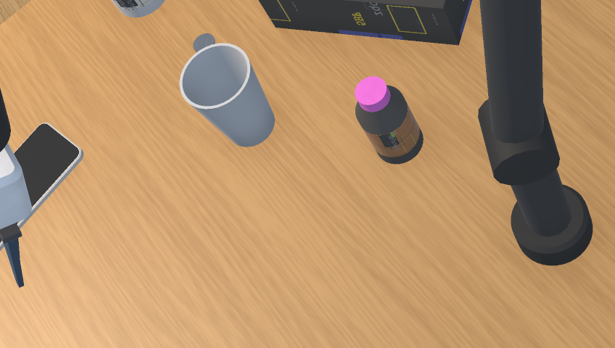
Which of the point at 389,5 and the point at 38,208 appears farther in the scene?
the point at 38,208

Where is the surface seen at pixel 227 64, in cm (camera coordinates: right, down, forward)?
(-7.9, -10.9, 126.8)

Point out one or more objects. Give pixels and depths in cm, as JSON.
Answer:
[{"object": "cup", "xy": [220, 84], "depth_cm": 128.8}]

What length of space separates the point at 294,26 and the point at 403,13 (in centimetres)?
14.3

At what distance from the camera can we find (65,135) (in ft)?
4.549

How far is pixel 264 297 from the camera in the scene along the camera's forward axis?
121.8 centimetres

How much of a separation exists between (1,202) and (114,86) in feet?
1.628

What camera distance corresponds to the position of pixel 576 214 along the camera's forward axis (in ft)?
3.657

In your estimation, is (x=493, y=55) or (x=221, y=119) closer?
(x=493, y=55)

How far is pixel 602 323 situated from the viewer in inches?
43.31

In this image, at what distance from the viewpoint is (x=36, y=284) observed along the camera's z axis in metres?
1.310

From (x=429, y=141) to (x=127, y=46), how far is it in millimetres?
379

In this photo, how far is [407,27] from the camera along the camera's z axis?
1.273 metres

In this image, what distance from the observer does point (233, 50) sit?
124.3cm

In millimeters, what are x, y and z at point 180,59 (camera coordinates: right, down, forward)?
(-137, -124, 1383)

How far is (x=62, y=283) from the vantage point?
130.0 cm

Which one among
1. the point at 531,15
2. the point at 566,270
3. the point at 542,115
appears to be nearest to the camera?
the point at 531,15

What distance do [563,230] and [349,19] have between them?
0.328 m
